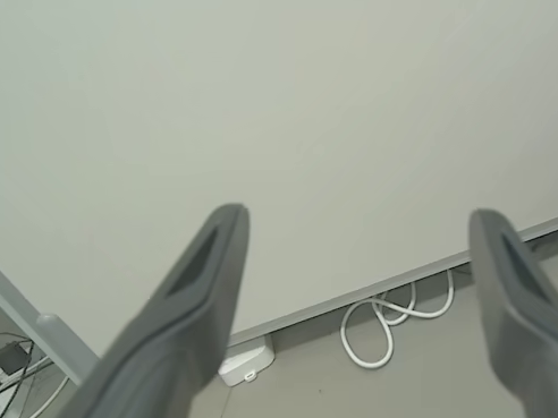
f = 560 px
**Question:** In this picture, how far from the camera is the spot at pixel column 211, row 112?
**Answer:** Seen from the camera, the spot at pixel column 211, row 112 lies at a depth of 72.7 cm.

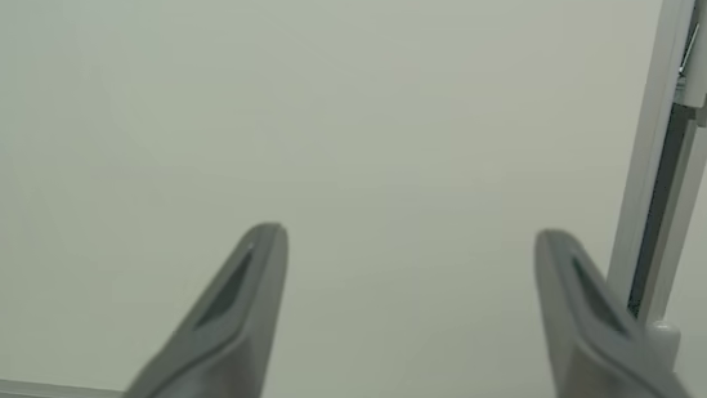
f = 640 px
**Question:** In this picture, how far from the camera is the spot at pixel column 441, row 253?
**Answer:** Seen from the camera, the spot at pixel column 441, row 253 lies at a depth of 68.1 cm.

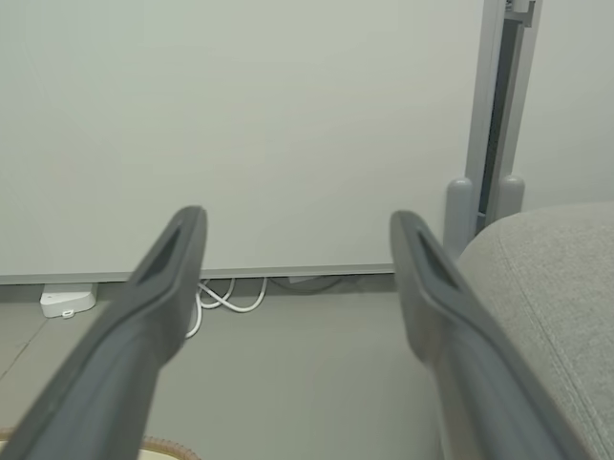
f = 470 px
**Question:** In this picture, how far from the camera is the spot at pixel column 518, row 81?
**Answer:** Seen from the camera, the spot at pixel column 518, row 81 lies at a depth of 65.2 cm.

